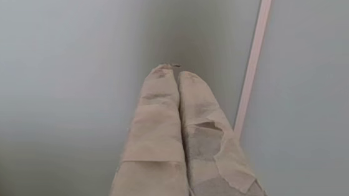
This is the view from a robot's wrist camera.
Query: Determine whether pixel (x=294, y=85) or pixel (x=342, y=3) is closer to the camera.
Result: pixel (x=342, y=3)
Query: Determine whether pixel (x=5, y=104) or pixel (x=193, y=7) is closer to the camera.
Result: pixel (x=193, y=7)
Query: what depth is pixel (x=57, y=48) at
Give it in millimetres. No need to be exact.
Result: about 504 millimeters
